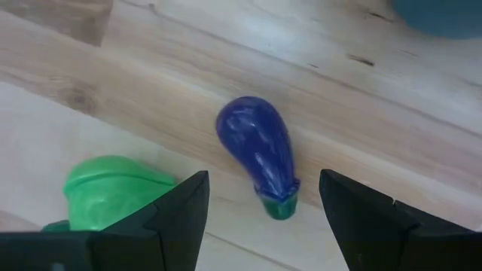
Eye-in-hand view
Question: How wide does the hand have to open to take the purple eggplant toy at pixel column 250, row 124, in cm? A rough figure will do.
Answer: Roughly 3cm.

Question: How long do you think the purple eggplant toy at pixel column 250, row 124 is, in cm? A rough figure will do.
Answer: Roughly 6cm.

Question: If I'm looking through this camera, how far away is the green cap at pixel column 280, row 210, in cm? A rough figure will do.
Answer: Roughly 13cm.

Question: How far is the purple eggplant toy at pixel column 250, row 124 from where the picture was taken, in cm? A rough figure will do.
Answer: Roughly 12cm.

